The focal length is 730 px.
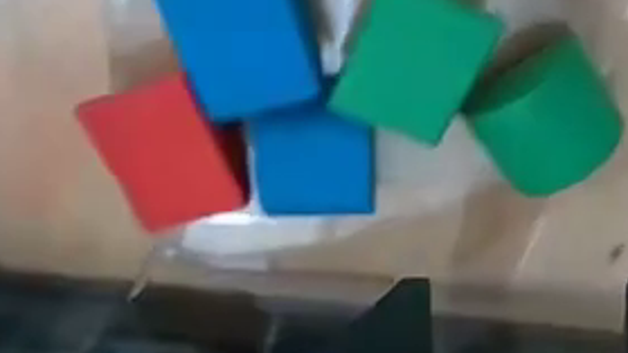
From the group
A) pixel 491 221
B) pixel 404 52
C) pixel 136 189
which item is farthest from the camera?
pixel 491 221

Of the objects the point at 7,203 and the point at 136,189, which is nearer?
the point at 136,189

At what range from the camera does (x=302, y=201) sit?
197 millimetres

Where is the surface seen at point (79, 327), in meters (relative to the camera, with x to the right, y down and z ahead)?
(-0.070, 0.047, 0.241)

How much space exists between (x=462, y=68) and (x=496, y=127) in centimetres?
2.0

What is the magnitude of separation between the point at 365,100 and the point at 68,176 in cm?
9.8

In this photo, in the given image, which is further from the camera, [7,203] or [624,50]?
[7,203]

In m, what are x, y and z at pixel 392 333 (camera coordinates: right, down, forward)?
(0.009, 0.018, 0.082)

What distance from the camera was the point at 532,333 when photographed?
24.0 cm

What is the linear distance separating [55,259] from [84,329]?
0.92 inches

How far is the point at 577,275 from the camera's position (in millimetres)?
229

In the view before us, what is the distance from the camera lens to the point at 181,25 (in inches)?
6.78

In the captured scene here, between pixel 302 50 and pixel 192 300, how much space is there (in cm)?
10.7

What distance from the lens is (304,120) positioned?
0.187 meters

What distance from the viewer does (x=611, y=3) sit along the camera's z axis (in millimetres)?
185

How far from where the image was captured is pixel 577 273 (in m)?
0.228

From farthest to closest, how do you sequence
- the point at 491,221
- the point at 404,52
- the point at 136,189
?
the point at 491,221, the point at 136,189, the point at 404,52

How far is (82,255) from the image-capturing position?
0.242m

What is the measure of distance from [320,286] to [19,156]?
3.75 inches

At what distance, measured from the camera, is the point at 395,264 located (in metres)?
0.233

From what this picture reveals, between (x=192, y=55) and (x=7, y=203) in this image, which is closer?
(x=192, y=55)

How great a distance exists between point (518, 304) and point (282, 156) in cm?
10.0

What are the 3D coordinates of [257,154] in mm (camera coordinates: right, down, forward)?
(-13, -6, 192)
